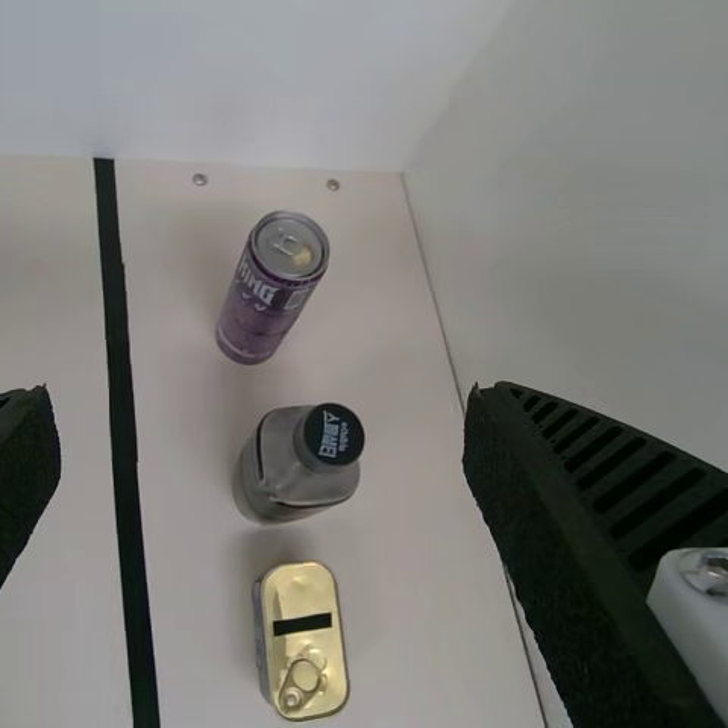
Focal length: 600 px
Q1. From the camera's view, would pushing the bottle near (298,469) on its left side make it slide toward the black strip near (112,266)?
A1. no

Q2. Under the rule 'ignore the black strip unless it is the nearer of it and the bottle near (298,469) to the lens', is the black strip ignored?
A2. yes

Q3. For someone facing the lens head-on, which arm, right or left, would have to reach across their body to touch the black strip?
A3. left

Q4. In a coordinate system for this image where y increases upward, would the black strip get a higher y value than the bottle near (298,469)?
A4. yes

